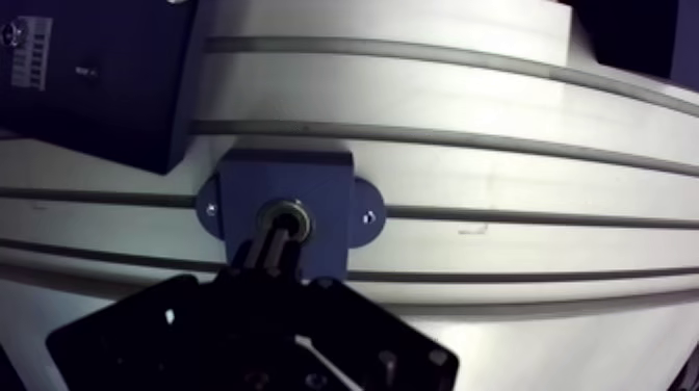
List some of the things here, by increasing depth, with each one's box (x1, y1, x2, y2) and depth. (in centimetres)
- dark blue box: [0, 0, 212, 173]; 20.7 cm
- blue bearing block: [218, 150, 355, 280]; 21.7 cm

